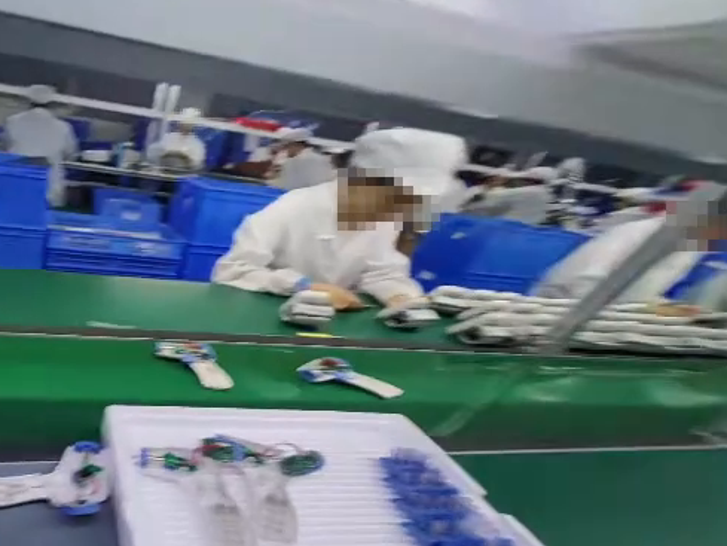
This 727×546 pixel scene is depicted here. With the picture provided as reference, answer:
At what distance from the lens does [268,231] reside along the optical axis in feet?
4.250

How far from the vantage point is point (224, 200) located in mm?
2058

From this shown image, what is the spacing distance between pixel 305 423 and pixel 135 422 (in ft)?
0.683

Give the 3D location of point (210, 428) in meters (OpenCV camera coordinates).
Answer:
(-0.137, 0.211, 0.470)

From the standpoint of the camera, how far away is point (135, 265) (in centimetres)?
201.5

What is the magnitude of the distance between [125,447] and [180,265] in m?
1.903

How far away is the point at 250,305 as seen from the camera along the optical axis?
1.273 m

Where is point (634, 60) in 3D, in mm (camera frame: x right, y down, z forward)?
(147, -166, 476)

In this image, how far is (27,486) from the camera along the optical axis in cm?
30.1

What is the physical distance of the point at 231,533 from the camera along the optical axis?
33.6cm

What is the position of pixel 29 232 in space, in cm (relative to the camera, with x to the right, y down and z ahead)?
(-126.4, -31.2, 170.5)

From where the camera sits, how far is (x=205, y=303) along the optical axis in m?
1.239

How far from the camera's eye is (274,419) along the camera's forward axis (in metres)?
0.532

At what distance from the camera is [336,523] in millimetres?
414
